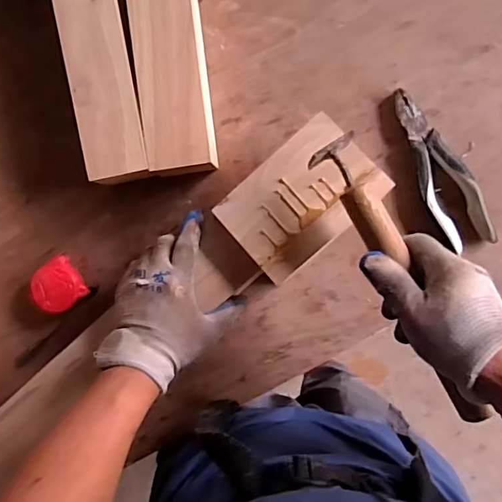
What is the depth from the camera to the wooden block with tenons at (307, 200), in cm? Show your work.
Opposite edges: (245, 251), (359, 147)
Real size parallel to the image plane ≈ 15.5 cm
Size in pixels = sqrt((359 - 245)^2 + (251 - 147)^2) = 154 px
Focal length ≈ 490 px
Distance from the camera = focal length * real size / size in pixels = 490 * 15.5 / 154 = 49.3 cm
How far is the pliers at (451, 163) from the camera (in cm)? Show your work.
Opposite edges: (406, 92), (478, 235)
Real size parallel to the image plane ≈ 18.2 cm
Size in pixels = sqrt((478 - 406)^2 + (235 - 92)^2) = 160 px
Distance from the camera = focal length * real size / size in pixels = 490 * 18.2 / 160 = 55.7 cm
